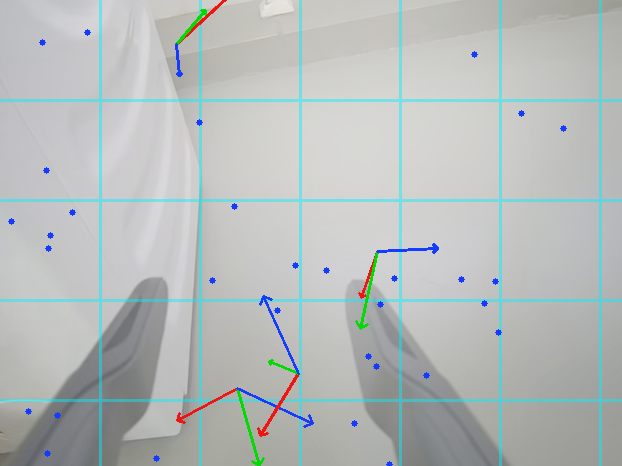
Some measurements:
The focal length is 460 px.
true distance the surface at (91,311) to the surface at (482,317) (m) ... 0.41
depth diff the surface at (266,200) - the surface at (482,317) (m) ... 0.18
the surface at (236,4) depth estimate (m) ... 1.12
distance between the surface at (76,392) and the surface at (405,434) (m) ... 0.06
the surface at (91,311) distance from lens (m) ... 0.27
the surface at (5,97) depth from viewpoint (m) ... 0.21
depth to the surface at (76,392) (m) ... 0.07
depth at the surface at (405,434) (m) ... 0.08
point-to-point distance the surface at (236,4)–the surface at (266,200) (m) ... 0.67
